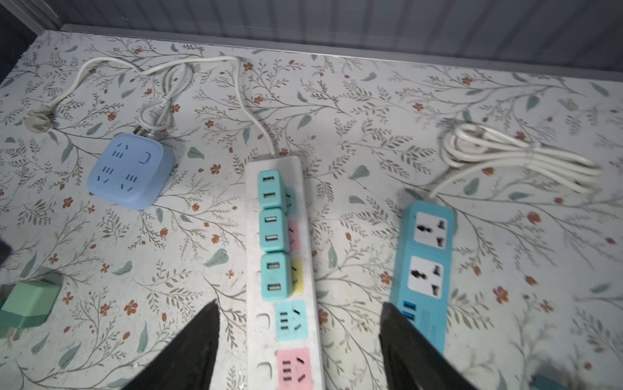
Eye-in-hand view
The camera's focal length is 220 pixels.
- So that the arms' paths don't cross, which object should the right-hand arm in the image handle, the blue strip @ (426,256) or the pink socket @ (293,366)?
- the blue strip
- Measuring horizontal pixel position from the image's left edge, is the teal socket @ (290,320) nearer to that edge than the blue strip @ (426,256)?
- yes
